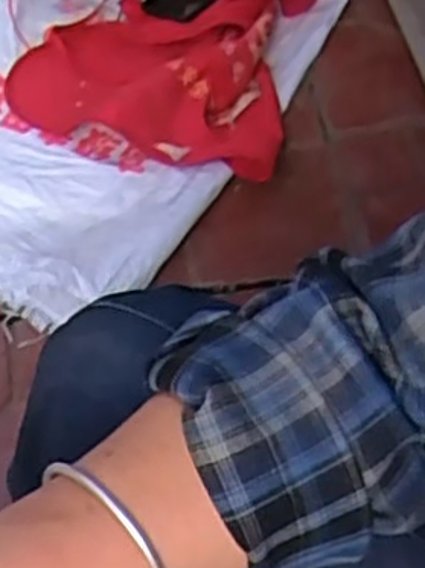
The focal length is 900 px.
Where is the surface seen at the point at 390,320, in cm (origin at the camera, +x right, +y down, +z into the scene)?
(6.7, 1.4, 34.2)

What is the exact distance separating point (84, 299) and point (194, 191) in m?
0.210

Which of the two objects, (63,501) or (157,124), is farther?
(157,124)

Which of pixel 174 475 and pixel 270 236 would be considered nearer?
pixel 174 475

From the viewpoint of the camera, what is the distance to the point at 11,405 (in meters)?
0.913

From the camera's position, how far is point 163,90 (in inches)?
43.73

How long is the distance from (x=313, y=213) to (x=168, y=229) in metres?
0.181

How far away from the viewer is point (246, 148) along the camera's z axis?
42.45 inches

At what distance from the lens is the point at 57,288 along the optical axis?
0.950 m

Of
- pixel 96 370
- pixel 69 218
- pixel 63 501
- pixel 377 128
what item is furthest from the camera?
pixel 377 128

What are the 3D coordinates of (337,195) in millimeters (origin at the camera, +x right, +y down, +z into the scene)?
(149, -105, 1099)

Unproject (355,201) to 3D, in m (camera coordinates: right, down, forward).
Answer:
(0.171, -0.098, 1.097)

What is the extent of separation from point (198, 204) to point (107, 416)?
68.2 cm

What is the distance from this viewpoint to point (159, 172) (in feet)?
3.525

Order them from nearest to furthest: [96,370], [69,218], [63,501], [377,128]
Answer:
[63,501]
[96,370]
[69,218]
[377,128]

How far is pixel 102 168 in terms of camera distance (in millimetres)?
1086

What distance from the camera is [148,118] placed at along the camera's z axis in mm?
1099

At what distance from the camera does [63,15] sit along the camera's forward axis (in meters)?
1.226

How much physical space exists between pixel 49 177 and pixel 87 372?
0.713m

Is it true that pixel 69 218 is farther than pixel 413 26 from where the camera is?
No

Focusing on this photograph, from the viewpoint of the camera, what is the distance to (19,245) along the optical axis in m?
1.017

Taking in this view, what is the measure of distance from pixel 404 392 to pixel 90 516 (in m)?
0.123

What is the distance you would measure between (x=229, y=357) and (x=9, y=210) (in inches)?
29.93
